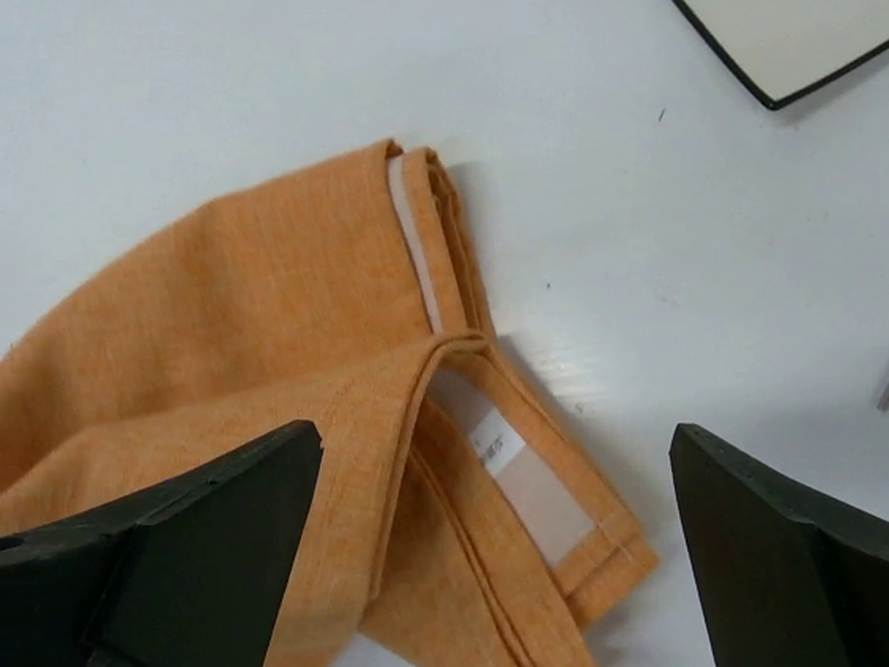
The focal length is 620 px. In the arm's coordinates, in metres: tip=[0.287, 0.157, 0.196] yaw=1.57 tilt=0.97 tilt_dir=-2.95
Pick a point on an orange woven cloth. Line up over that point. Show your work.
Orange woven cloth: pixel (319, 295)
Spot straight below the gripper: (600, 419)
Gap right in the picture ~ -0.157 m
Gap up in the picture ~ 0.070 m
Picture right, in the arm's axes = (cos(yaw), sin(yaw)) = (cos(1.57), sin(1.57)) = (0.001, 1.000)
Picture up, in the arm's axes = (-sin(yaw), cos(yaw)) = (-1.000, 0.001)
Move = gap right * picture right + gap up * picture up = -0.157 * (0.001, 1.000) + 0.070 * (-1.000, 0.001) = (-0.070, -0.157) m
Target = tip + move = (0.287, 0.157) + (-0.070, -0.157) = (0.217, 0.000) m
Distance to move = sqrt((-0.070)**2 + (-0.157)**2) = 0.172 m
Lined up before moving (within 0.02 m)? 0.172 >= 0.02, so no
